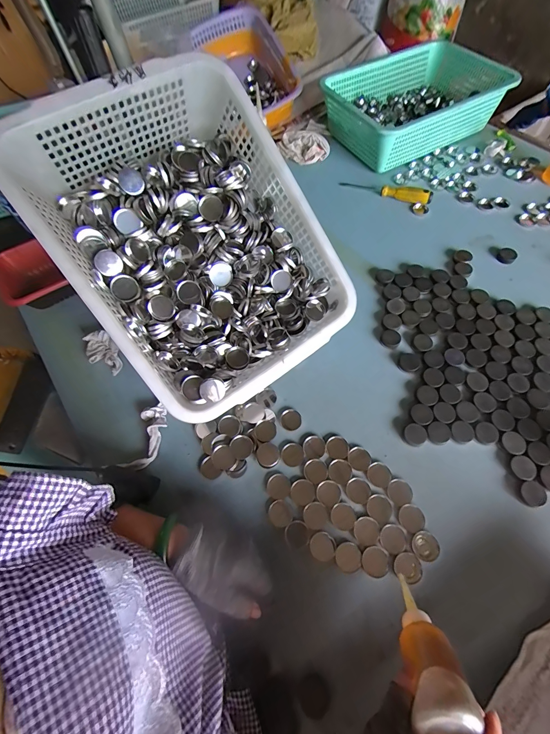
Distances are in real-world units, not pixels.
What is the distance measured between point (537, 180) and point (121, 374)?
0.992 meters

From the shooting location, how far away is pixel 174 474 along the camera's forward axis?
48.1cm

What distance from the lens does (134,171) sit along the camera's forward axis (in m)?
0.462

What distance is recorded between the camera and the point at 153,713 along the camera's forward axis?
0.214 meters

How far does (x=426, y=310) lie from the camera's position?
0.570 m

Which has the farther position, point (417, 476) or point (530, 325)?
point (530, 325)

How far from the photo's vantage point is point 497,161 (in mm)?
743

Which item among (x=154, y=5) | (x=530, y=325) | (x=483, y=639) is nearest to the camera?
(x=483, y=639)

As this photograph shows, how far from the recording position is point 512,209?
0.673 m

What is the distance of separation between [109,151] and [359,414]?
0.548 metres

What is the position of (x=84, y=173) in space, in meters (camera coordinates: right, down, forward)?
(-0.279, -0.286, 0.472)

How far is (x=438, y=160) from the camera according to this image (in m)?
0.766

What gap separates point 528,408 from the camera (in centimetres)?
47.5

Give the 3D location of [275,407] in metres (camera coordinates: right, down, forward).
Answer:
(0.003, 0.066, 0.519)

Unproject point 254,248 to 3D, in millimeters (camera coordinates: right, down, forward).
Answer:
(-31, -193, 513)

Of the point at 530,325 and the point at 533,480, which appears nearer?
the point at 533,480

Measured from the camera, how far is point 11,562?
0.215 metres

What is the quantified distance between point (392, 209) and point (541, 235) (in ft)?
1.015

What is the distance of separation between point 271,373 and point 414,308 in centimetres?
30.6

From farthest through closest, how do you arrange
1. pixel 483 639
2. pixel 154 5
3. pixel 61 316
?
pixel 154 5 → pixel 61 316 → pixel 483 639

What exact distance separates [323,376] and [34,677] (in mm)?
451

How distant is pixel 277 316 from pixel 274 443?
0.203 m
